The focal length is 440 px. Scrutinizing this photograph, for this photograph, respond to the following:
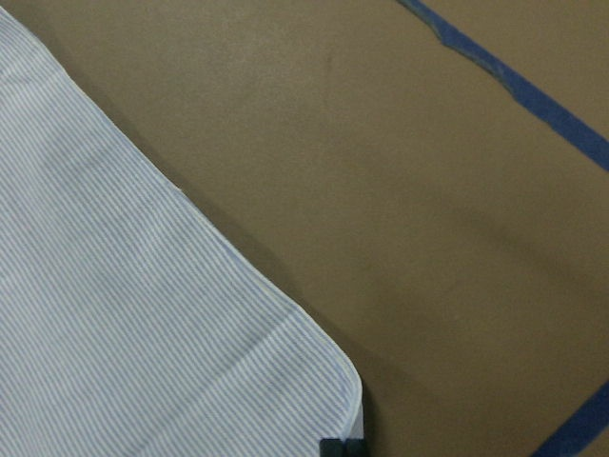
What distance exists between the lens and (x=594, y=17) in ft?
0.613

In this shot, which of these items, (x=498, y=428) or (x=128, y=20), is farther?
(x=128, y=20)

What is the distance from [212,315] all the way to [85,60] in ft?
0.520

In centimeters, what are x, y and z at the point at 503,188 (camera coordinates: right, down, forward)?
(8.1, -1.6, 18.0)

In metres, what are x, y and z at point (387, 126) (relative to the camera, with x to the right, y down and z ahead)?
(0.037, -0.045, 0.196)

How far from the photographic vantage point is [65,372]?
0.655ft

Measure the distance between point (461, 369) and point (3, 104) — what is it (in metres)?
0.267

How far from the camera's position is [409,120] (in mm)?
195

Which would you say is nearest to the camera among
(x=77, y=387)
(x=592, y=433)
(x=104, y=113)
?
(x=592, y=433)

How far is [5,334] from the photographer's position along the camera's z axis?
0.204m

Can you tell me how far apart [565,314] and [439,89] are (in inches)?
4.18

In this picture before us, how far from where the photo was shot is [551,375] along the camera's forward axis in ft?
0.535

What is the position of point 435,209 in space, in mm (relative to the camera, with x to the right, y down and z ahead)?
(54, -7, 184)

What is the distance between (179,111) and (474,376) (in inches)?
7.07

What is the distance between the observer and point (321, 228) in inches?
7.59

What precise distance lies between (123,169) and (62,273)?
0.058 metres

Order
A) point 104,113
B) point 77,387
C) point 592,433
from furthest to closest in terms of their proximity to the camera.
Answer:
point 104,113 → point 77,387 → point 592,433

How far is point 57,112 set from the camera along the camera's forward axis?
0.767 feet

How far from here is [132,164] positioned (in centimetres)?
21.8

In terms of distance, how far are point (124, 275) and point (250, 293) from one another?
63 mm

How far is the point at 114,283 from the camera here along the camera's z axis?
0.679 feet

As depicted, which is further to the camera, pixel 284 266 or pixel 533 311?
pixel 284 266

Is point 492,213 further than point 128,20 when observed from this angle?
No
